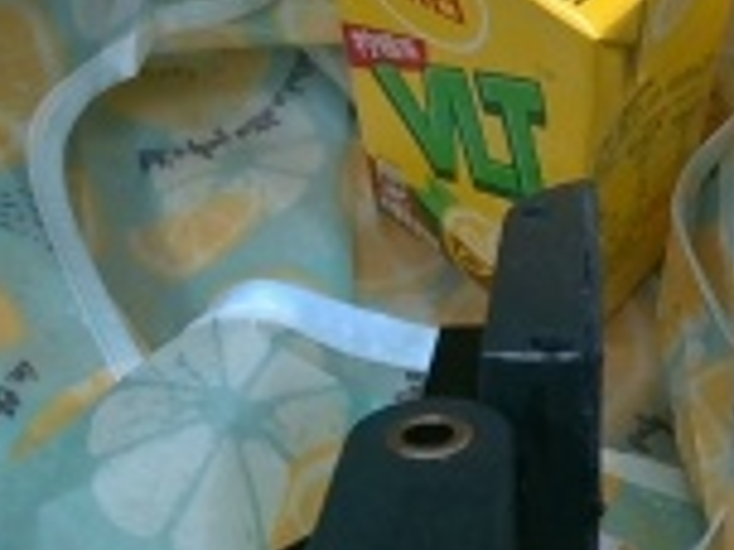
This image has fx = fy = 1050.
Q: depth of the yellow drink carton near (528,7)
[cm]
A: About 15.6cm.
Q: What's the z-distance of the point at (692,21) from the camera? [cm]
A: About 17.0cm.
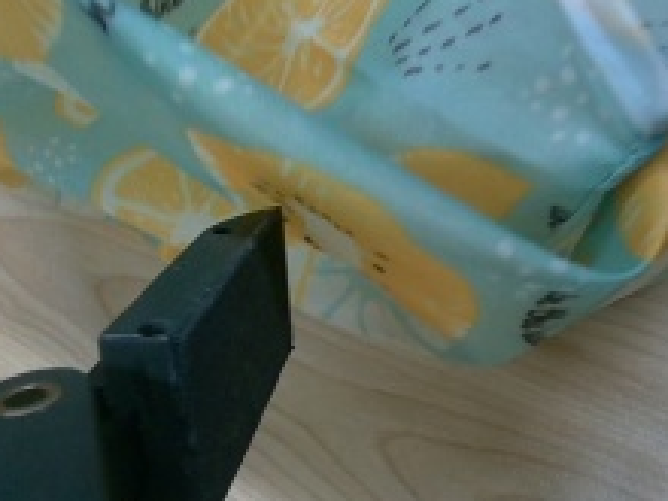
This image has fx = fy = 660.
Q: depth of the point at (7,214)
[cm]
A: About 23.3cm.
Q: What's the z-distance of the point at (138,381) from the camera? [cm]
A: About 7.2cm.
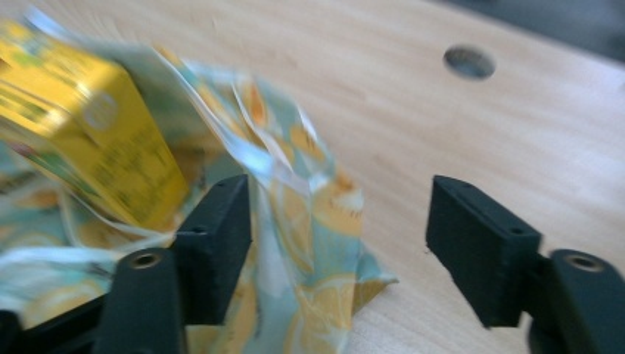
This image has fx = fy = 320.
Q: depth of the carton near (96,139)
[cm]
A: About 13.6cm.
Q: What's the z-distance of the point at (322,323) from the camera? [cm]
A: About 15.9cm.
